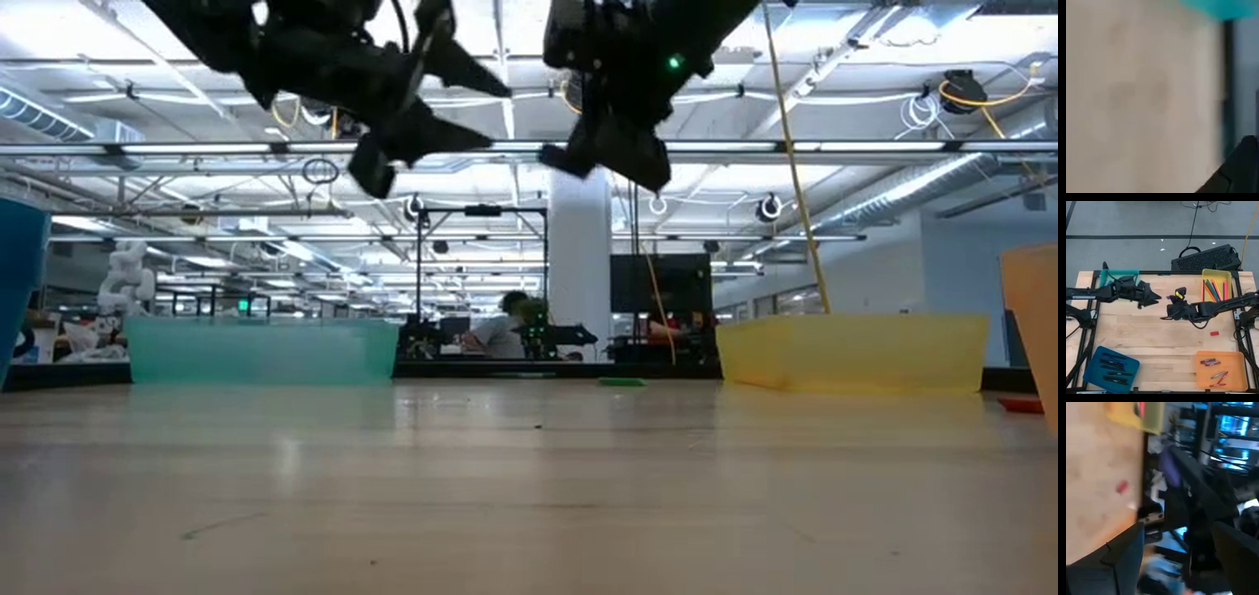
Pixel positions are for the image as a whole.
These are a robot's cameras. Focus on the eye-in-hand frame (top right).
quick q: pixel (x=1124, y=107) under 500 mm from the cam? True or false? True
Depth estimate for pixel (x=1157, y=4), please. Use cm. 36.0 cm
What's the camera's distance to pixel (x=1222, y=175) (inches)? 2.8 in
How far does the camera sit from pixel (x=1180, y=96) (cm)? 36.9 cm
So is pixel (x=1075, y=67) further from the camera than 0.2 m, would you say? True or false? True
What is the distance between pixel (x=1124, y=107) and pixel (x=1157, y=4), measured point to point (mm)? 135 mm
